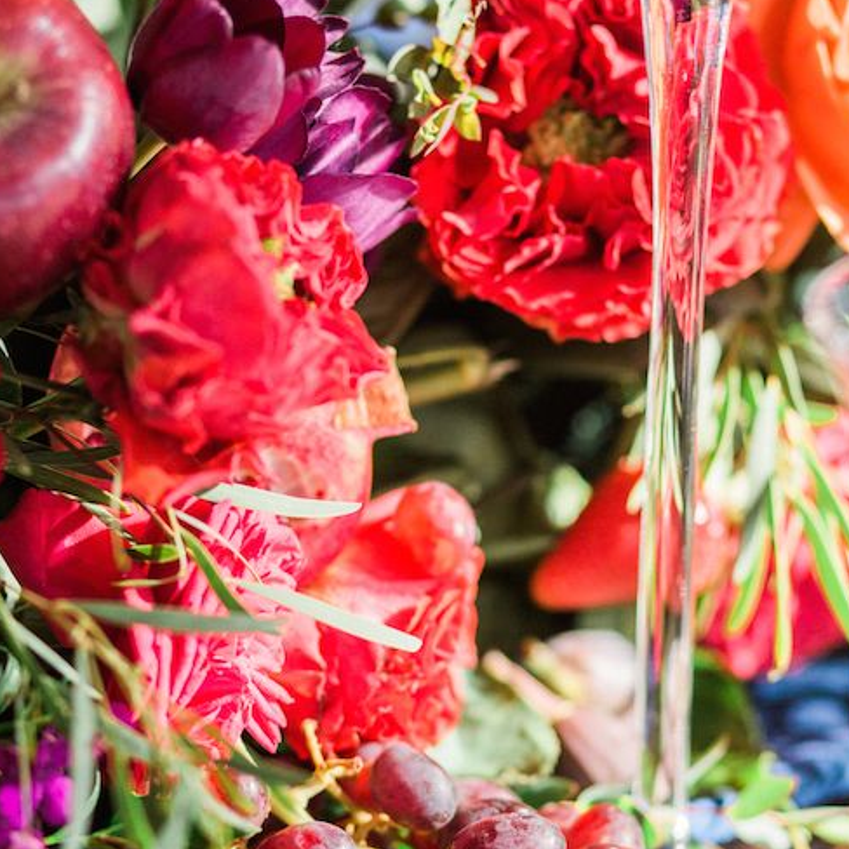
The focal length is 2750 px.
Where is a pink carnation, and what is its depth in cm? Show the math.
Position in the image: (173, 658)
Edge pixels: (26, 494), (284, 693)
Size in the image = sqrt((284 - 26)**2 + (693 - 494)**2) = 326 px
Physical size ~ 6.0 cm
Distance = focal length * physical size / size in the image = 2750 * 6.0 / 326 = 50.6 cm
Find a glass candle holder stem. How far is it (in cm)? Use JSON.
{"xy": [672, 373], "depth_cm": 56.4}
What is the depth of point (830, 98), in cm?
62.0
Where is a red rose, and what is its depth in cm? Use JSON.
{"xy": [585, 152], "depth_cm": 61.6}
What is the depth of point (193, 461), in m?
0.465
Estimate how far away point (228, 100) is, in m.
0.479
